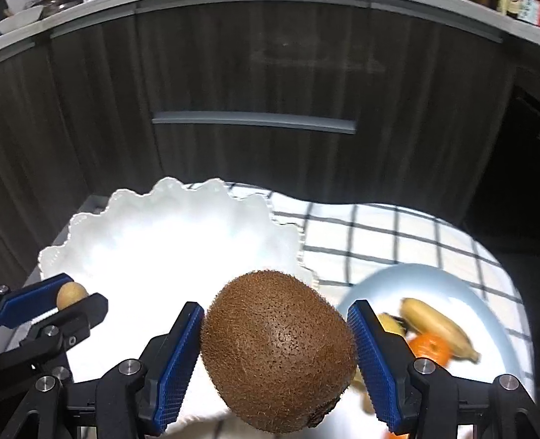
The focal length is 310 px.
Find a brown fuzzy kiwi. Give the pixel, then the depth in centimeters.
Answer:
(279,351), 8.7 centimeters

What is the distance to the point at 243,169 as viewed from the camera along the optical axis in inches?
36.55

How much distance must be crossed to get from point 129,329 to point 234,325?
239 millimetres

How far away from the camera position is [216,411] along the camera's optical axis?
0.175m

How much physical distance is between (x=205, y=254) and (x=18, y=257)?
84.5cm

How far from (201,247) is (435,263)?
0.970 feet

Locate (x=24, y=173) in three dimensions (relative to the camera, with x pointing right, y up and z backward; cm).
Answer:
(-79.0, 15.2, -74.4)

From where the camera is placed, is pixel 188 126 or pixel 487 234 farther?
pixel 188 126

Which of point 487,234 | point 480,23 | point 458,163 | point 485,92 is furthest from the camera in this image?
point 458,163

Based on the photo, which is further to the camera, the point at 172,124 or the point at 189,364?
the point at 172,124

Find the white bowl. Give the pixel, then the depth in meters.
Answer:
[152, 227], 0.361 meters

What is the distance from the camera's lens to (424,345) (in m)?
0.228

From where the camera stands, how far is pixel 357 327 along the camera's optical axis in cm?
10.2

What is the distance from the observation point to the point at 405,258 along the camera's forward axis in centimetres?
35.6

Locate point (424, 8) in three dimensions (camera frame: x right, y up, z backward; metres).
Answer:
(0.353, 0.494, -0.518)

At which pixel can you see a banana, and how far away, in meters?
(438, 327), 0.252 meters

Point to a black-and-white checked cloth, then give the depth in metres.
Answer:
(395, 232), 0.390 metres

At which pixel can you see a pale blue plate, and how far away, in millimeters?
(435, 282), 305 millimeters

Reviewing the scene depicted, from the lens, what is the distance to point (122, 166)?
99.0 centimetres

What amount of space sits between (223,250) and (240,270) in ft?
0.118

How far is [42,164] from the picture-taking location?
82.2 centimetres

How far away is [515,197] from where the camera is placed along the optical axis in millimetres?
564
